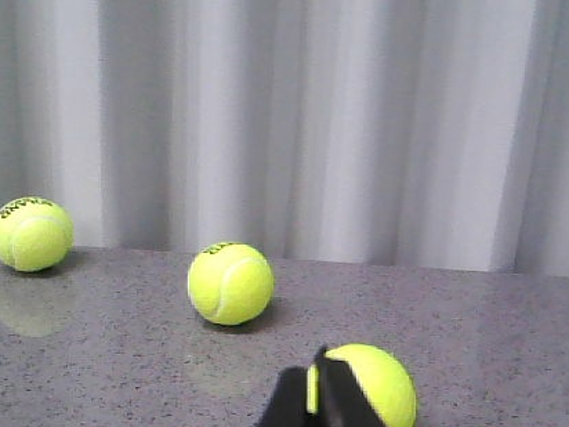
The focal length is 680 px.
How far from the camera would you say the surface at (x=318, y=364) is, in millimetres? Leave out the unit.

123

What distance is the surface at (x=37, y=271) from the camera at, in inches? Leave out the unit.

24.6

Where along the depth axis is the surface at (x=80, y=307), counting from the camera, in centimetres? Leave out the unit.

56.2

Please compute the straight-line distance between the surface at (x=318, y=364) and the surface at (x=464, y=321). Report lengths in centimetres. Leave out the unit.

48.5

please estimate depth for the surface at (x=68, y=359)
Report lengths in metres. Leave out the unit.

0.485

